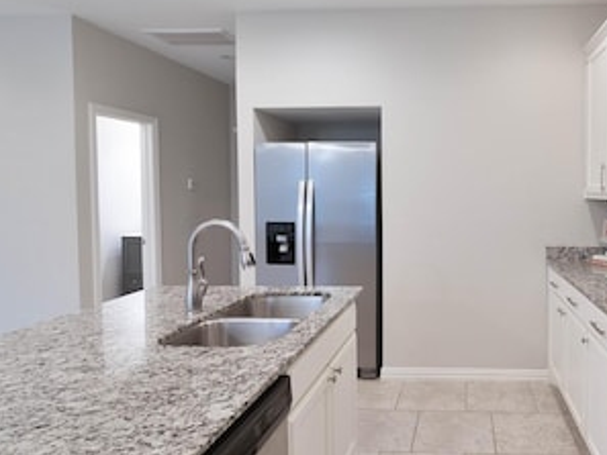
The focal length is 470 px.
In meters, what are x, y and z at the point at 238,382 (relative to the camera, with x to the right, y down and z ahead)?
(-0.13, 0.39, 1.30)

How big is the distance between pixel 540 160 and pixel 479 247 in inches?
30.5

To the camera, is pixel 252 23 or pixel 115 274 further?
pixel 115 274

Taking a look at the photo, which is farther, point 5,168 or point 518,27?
point 5,168

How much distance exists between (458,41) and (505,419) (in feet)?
8.40

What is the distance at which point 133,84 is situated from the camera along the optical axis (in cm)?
495

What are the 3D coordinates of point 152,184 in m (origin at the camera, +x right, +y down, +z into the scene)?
(-1.34, -0.45, 5.27)

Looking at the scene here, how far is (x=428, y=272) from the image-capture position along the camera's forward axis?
10.9 ft

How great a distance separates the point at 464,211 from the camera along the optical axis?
10.5 feet

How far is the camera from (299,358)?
5.07 feet

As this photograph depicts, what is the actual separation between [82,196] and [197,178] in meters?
1.63

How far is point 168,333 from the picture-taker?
1819 mm

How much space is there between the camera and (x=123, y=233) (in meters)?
6.54

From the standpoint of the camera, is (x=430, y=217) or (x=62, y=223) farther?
(x=62, y=223)

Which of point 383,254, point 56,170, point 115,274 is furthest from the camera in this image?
point 115,274

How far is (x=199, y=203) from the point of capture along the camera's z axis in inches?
235

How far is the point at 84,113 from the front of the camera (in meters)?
4.44

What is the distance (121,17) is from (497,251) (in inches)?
136

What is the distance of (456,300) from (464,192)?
0.80m

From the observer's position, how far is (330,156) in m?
3.44

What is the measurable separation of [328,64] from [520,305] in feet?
7.42

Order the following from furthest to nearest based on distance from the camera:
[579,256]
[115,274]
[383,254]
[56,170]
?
1. [115,274]
2. [56,170]
3. [383,254]
4. [579,256]

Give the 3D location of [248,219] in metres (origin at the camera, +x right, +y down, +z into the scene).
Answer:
(-0.32, -0.07, 3.73)
